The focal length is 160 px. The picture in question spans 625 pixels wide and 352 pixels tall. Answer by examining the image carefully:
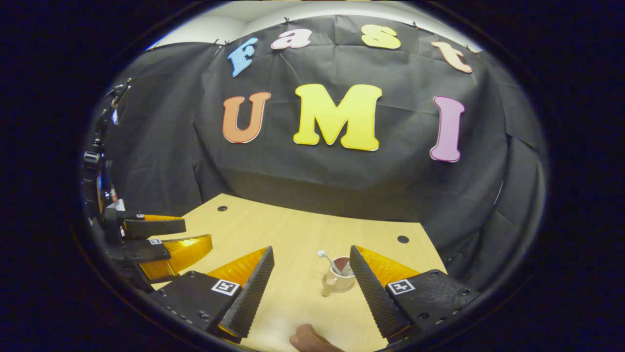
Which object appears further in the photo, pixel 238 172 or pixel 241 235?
pixel 238 172

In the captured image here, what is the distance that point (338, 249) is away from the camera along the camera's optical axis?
1.577 ft

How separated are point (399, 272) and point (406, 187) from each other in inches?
22.96

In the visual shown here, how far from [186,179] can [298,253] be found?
85.0 centimetres

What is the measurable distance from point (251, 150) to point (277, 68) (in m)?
0.507

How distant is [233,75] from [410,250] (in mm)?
1298

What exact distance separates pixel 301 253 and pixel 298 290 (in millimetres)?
152

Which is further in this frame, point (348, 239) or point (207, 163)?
point (207, 163)

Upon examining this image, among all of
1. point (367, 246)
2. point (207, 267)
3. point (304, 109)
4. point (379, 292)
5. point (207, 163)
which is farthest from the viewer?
point (207, 163)

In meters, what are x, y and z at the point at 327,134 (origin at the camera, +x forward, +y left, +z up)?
(0.608, -0.056, 0.212)

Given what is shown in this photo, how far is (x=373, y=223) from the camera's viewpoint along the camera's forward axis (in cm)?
63.2

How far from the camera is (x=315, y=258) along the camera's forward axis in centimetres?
43.4

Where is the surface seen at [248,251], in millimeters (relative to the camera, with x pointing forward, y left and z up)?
(433, 213, -261)

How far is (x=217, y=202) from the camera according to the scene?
695 millimetres

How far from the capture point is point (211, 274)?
0.074 metres

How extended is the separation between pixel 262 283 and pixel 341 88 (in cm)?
70.6

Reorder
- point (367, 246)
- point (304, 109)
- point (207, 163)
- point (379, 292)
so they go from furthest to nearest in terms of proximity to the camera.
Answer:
point (207, 163)
point (304, 109)
point (367, 246)
point (379, 292)

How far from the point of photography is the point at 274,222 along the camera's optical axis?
0.609 m

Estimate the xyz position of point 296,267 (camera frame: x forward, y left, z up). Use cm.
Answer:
(39.4, 4.9, -29.0)

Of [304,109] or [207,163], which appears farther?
[207,163]

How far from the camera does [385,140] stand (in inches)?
21.20

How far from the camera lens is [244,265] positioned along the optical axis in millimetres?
100

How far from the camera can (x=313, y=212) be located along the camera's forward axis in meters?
0.711
